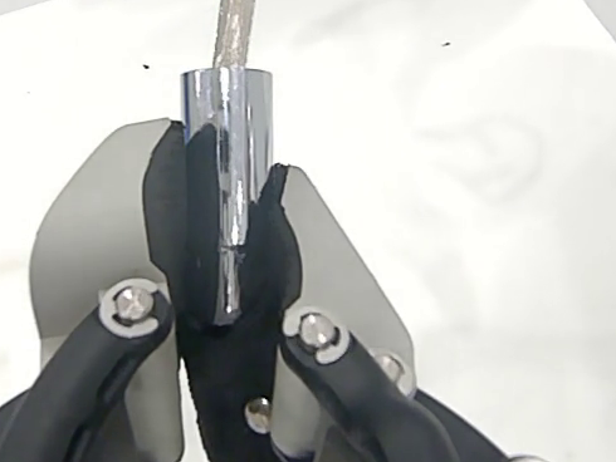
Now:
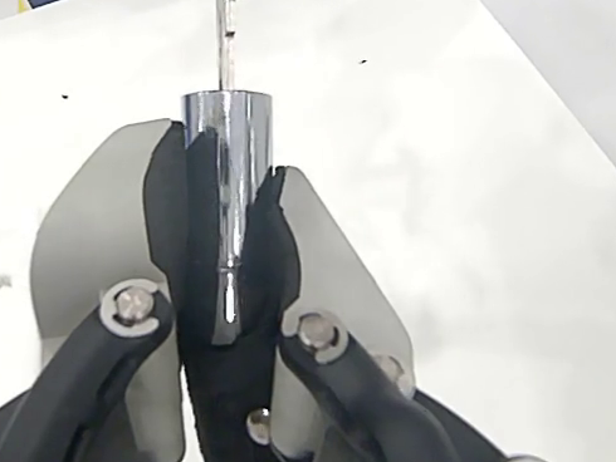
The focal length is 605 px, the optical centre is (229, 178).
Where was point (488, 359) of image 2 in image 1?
[558, 349]
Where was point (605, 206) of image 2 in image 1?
out of view
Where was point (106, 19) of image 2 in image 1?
out of view
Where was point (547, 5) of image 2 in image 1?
out of view
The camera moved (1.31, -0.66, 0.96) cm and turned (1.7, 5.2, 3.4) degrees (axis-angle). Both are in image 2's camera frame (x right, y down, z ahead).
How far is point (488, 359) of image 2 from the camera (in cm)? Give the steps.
In image 1: (558, 349)
Lens distortion: too large to triangulate
Depth ≈ 33.3 cm
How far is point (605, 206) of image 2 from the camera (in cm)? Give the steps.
In image 1: out of view, so can't triangulate
Depth ≈ 37.0 cm
